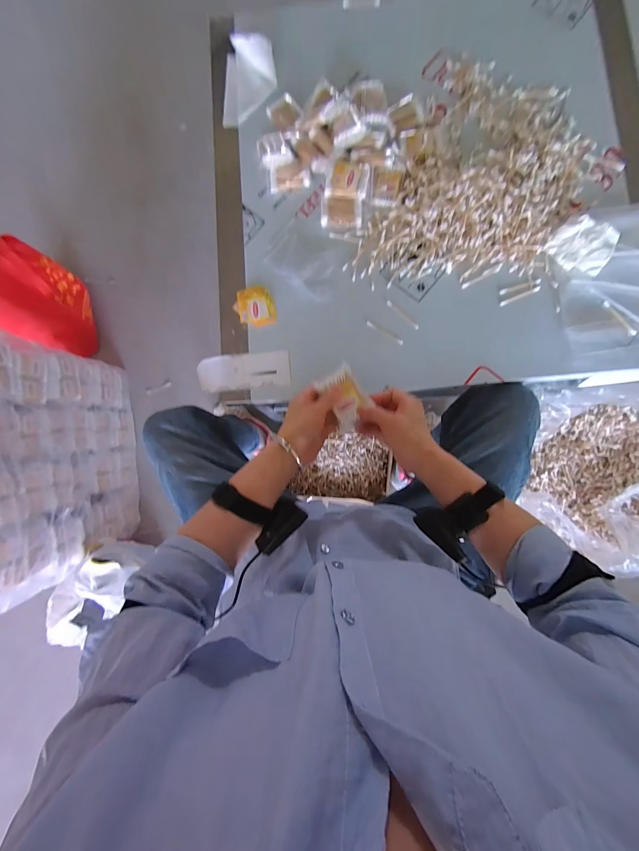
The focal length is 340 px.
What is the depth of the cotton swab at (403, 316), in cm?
58.8
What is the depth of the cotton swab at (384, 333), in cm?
58.9
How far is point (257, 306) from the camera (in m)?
0.600
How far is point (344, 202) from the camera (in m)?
0.581
